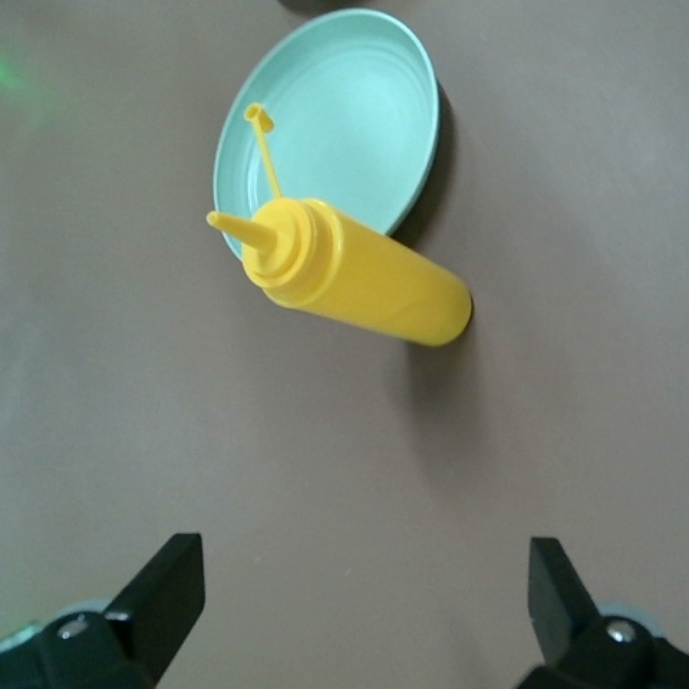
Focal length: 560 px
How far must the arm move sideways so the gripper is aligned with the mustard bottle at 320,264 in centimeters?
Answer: 2.3 centimeters to the left or so.
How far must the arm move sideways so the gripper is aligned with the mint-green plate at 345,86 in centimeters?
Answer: 3.4 centimeters to the left or so.
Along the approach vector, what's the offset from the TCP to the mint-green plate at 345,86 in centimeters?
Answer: Still 27.5 centimeters.
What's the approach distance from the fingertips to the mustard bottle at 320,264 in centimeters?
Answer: 6.4 centimeters.
